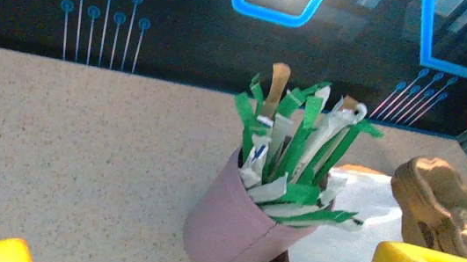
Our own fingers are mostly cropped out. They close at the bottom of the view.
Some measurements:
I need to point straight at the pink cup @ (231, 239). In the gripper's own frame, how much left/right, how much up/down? 0.030 meters right, 0.164 meters down
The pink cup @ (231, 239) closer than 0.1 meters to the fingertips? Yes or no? no
